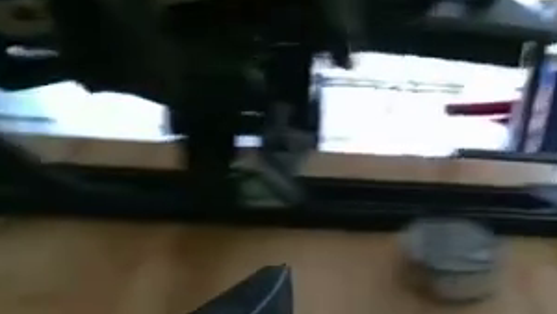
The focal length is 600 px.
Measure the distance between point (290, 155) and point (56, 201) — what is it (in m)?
0.229

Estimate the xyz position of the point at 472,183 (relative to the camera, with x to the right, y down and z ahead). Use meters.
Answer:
(0.216, 0.029, 0.645)

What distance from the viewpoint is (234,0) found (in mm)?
264

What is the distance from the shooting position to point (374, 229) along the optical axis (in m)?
0.574

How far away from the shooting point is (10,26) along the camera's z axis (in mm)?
245

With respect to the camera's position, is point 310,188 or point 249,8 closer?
point 249,8

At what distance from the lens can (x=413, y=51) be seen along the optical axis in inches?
33.07

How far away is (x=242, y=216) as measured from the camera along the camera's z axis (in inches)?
22.71

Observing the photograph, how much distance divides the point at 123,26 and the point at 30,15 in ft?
0.123

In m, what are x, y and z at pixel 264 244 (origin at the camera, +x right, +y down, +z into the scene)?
(-0.010, 0.079, 0.551)

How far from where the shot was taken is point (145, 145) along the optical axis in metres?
0.695

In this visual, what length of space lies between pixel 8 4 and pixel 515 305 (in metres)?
0.408

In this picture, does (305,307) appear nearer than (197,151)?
Yes

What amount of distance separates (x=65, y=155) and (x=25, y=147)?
0.080 metres

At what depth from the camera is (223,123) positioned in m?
0.556

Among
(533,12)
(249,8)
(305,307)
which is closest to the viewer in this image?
(249,8)

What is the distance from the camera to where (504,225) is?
0.568 m

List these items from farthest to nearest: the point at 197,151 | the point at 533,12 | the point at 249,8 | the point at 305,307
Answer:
the point at 533,12 → the point at 197,151 → the point at 305,307 → the point at 249,8

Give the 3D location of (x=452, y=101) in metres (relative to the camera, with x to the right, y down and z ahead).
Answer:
(0.851, -0.274, 2.866)

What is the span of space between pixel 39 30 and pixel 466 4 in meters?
0.794

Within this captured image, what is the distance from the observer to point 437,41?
0.850 metres

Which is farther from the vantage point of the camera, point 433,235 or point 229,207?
point 229,207

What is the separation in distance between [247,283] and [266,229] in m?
0.480
